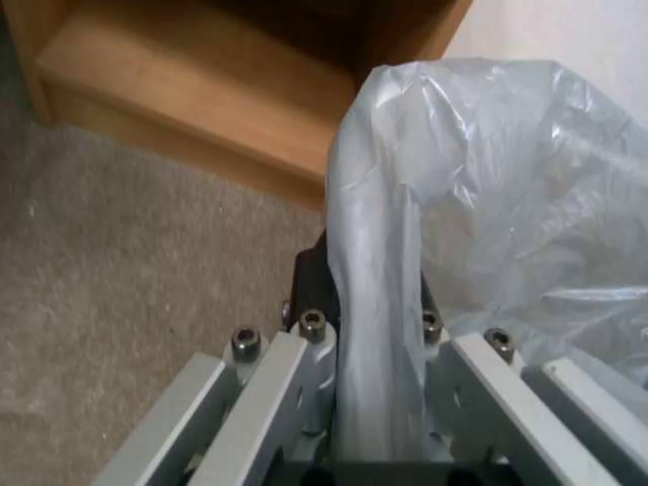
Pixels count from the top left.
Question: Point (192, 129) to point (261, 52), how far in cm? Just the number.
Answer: 16.4

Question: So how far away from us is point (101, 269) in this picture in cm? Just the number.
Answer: 34.7

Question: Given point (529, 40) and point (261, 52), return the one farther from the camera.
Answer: point (529, 40)

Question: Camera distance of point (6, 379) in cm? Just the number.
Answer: 28.5

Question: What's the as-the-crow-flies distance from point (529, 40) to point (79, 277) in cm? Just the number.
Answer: 78.1

